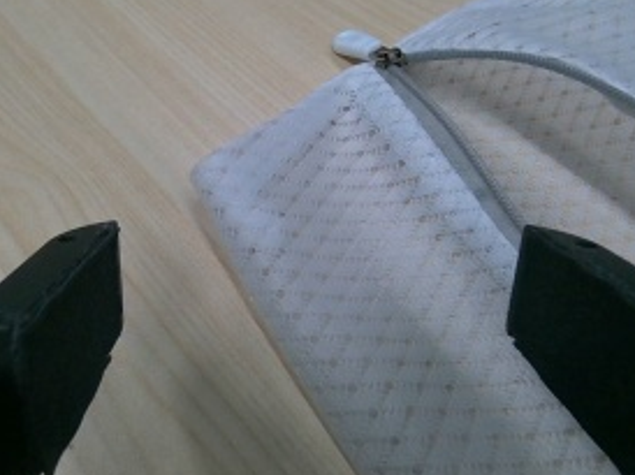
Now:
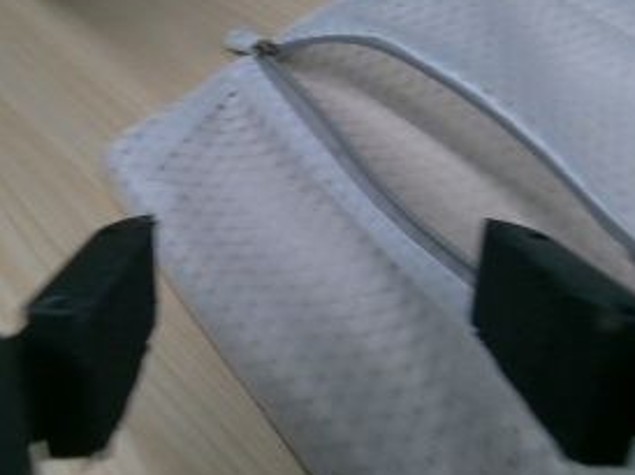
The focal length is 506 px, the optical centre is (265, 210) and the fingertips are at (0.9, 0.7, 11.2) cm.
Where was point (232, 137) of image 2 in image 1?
[347, 162]
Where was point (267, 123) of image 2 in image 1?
[393, 150]
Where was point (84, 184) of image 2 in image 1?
[165, 202]
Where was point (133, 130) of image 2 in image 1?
[229, 145]
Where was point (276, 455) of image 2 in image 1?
out of view
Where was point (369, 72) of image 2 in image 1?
[507, 96]
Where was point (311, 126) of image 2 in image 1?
[449, 156]
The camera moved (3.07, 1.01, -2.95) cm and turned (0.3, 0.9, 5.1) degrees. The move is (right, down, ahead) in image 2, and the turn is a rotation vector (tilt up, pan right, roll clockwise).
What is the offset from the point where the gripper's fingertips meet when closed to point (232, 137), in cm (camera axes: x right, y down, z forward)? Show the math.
Match in image 1: (347, 162)
Lens distortion: small
Corrected for the turn = (347, 162) rotated by (-0.3, -0.9, -5.1) degrees = (334, 158)
Shift in x = 334 − 232 = 102 px
Pixels from centre = 334 − 265 = 69 px
Depth = (focal length × move right − pixels from centre × move ahead) ÷ shift = (506 × 3.07 − 69 × (-2.95)) ÷ 102 = (1553.42 − (-203.55)) ÷ 102 = 1756.97 ÷ 102 = 17.2 cm
Right of the camera = (x − centre x) × depth ÷ focal length = (232 − 265) × 17.2 ÷ 506 = -1.1 cm
Down from the camera = (y − centre y) × depth ÷ focal length = (137 − 210) × 17.2 ÷ 506 = -2.5 cm
Offset = (right, down, depth) − fingertips = (-1.1, -2.5, 17.2) − (0.9, 0.7, 11.2) = (-2.0, -3.2, 6.0) cm
Between the fingers? no
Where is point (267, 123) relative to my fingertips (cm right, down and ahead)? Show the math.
Match in image 1: (393, 150)
Lens distortion: small
Corrected for the turn = (393, 150) rotated by (-0.3, -0.9, -5.1) degrees = (379, 142)
Shift in x = 379 − 267 = 112 px
Pixels from centre = 379 − 265 = 114 px
Depth = (focal length × move right − pixels from centre × move ahead) ÷ shift = (506 × 3.07 − 114 × (-2.95)) ÷ 112 = (1553.42 − (-336.3)) ÷ 112 = 1889.72 ÷ 112 = 16.9 cm
Right of the camera = (x − centre x) × depth ÷ focal length = (267 − 265) × 16.9 ÷ 506 = 0.1 cm
Down from the camera = (y − centre y) × depth ÷ focal length = (123 − 210) × 16.9 ÷ 506 = -2.9 cm
Offset = (right, down, depth) − fingertips = (0.1, -2.9, 16.9) − (0.9, 0.7, 11.2) = (-0.8, -3.6, 5.7) cm
Between the fingers? no
